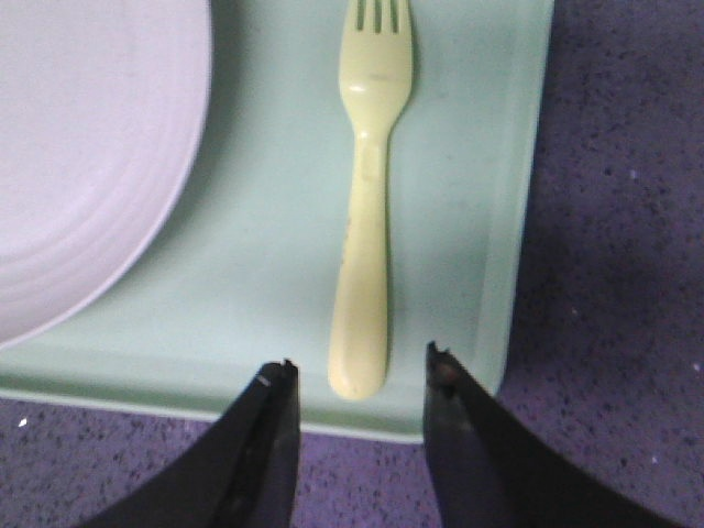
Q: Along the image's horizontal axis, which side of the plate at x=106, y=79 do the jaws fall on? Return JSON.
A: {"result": "right"}
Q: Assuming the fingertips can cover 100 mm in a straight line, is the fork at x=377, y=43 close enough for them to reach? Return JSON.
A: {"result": false}
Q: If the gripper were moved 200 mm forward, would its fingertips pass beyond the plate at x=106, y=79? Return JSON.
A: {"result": true}
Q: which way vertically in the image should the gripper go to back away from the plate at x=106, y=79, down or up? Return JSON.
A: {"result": "down"}
